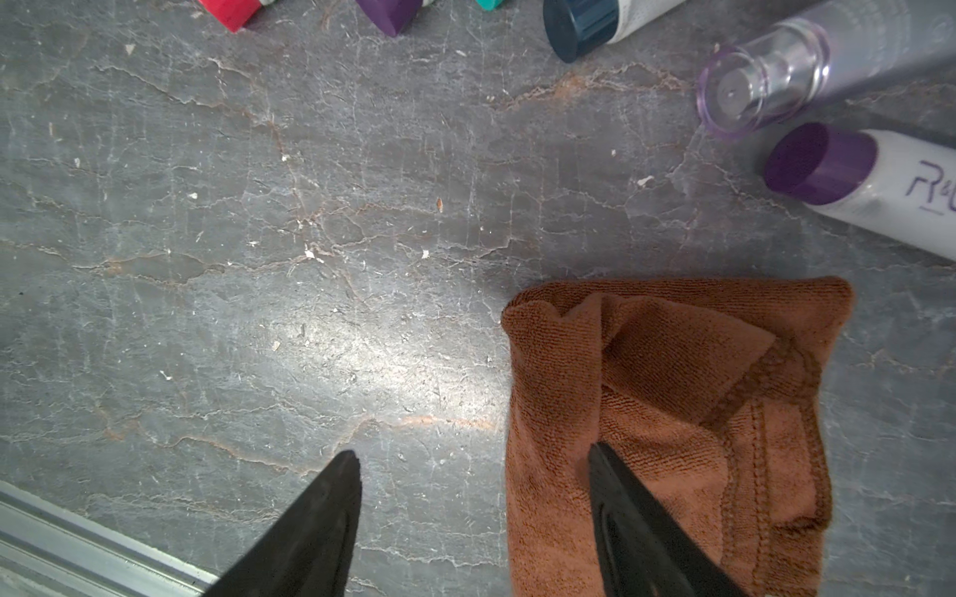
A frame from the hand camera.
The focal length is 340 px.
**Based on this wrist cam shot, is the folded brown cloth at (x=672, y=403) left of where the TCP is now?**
no

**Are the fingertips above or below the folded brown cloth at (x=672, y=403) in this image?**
below

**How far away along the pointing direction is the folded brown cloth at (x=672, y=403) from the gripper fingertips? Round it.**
4 centimeters

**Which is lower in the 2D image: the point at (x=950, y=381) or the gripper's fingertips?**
the gripper's fingertips

